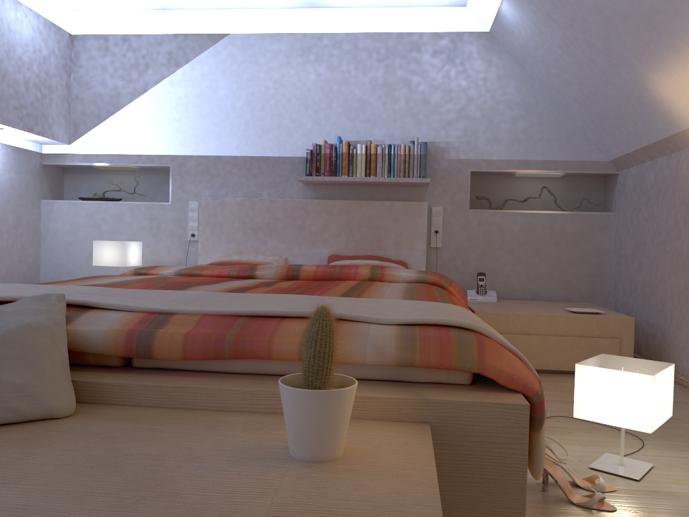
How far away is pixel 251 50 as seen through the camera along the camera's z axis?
4.38m

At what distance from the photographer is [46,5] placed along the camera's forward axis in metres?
4.18

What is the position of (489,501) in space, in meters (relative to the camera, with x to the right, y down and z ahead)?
(0.31, 0.52, 1.28)

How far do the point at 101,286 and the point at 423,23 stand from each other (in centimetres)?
303

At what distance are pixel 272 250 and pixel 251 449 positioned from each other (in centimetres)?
324

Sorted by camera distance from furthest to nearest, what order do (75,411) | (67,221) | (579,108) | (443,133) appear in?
(67,221) → (443,133) → (579,108) → (75,411)

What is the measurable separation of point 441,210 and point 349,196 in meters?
0.67

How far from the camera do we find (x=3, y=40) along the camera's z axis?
3.76m

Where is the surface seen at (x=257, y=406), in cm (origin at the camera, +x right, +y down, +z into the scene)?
(-19, 33, 132)

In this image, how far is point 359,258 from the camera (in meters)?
4.11

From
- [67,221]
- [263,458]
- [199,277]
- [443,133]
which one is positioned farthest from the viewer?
[67,221]

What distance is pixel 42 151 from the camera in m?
4.55

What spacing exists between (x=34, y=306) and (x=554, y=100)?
146 inches

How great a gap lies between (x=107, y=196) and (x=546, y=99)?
345 cm

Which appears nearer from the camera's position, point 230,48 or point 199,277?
point 199,277

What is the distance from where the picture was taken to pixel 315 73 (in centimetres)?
433

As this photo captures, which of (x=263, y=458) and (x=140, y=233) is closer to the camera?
(x=263, y=458)

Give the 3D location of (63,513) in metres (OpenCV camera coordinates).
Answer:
(-0.39, 0.35, 0.82)

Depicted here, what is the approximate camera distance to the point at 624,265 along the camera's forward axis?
399 centimetres

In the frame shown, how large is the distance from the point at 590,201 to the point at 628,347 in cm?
153

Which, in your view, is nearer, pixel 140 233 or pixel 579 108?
pixel 579 108

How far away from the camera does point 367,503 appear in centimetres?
88

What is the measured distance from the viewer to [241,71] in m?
4.39
